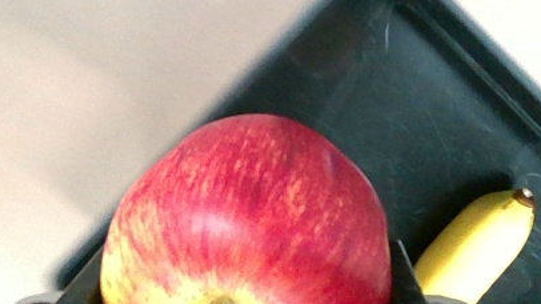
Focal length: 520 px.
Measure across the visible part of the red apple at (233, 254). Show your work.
True span: about 6.8 cm
Endpoints: (103, 254), (389, 254)
Apparent span = 389 - 103 = 286 px
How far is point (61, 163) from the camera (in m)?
0.361
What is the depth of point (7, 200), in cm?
37.4
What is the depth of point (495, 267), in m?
0.302
